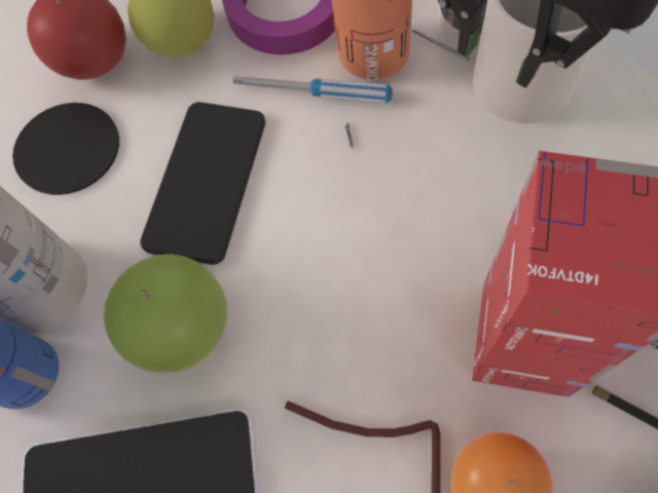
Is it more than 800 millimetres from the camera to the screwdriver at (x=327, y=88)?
No.
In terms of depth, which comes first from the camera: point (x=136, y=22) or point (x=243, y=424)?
Point (x=243, y=424).
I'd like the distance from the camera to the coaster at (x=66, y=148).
Approx. 557 millimetres.
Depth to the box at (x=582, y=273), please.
Approx. 278 millimetres.
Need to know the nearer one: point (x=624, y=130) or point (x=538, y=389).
Point (x=538, y=389).
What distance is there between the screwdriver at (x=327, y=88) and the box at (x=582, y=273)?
Approx. 326 millimetres.
